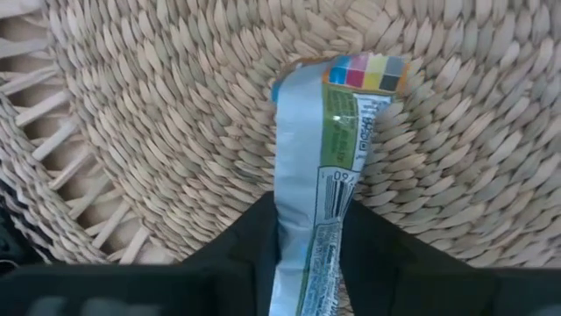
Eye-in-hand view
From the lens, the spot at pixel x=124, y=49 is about 11.4 centimeters away.
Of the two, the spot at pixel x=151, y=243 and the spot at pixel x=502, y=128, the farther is the spot at pixel x=151, y=243.
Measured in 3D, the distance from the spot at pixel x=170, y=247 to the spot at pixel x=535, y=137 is 14.4 centimeters.
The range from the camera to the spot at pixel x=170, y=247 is 13.1 centimeters.
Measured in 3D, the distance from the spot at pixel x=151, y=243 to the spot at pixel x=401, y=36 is 13.4 centimeters.
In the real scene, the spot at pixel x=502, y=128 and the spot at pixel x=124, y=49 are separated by 13.9 centimeters, point to point.
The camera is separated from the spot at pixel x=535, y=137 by 8.5 centimeters.
